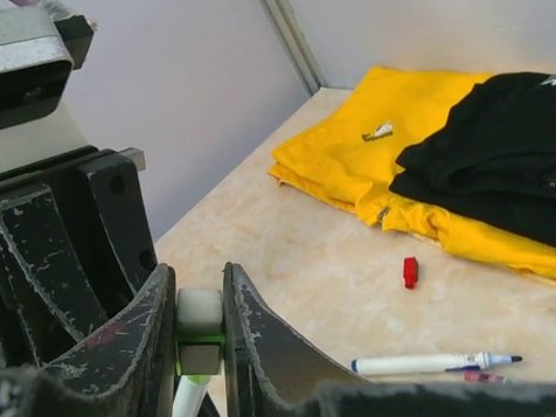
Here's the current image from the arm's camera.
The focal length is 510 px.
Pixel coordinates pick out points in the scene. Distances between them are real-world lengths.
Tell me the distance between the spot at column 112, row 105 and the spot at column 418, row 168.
roughly 47.3 centimetres
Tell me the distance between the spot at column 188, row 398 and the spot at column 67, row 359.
roughly 11.0 centimetres
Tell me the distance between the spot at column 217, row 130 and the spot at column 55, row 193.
roughly 72.5 centimetres
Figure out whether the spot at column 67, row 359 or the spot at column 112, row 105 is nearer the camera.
the spot at column 67, row 359
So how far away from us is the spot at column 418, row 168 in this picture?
roughly 59.0 centimetres
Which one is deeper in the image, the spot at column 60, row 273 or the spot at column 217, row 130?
the spot at column 217, row 130
